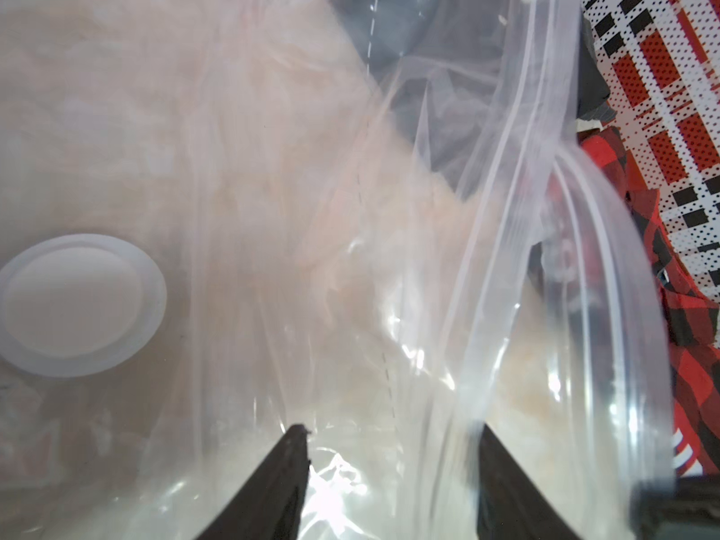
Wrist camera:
In this picture, how far from the camera is the round white valve cap seen at (74,304)? Answer in a sentence.
The round white valve cap seen at (74,304) is at a depth of 141 millimeters.

Tell me how far into the scene point (170,326) sits, measured from the camera. Answer in a sentence.
The camera's distance to point (170,326) comes out to 152 millimeters.

I want to know how far point (411,393) is from the camera. Answer in a sentence.
Point (411,393) sits 189 millimeters from the camera.

Estimate how far from the lens point (279,200) is. Answer in a sentence.
Point (279,200) is at a depth of 186 millimeters.

Depth check: which is nearer the camera, point (257,121) or point (146,508)? Answer in a sentence.
Point (257,121) and point (146,508) differ in depth, and the closer of them is point (146,508).

